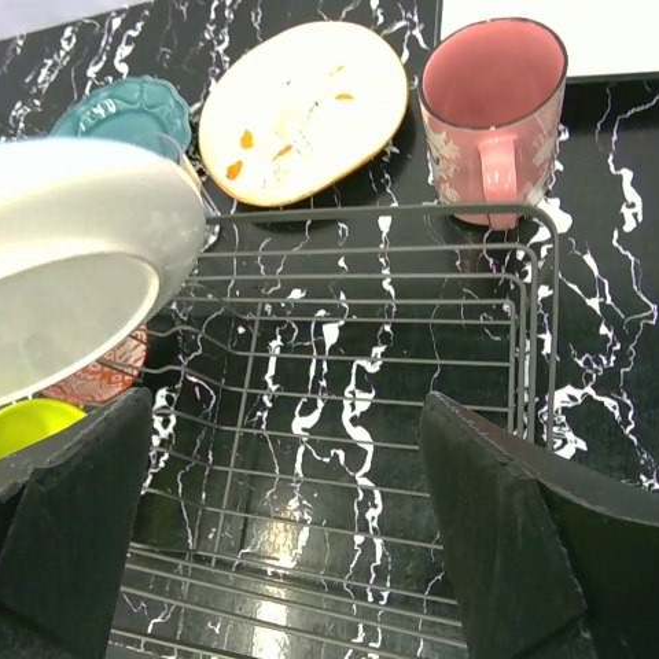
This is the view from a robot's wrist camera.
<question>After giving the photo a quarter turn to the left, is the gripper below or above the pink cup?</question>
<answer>below</answer>
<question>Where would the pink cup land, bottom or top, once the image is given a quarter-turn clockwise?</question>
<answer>bottom</answer>
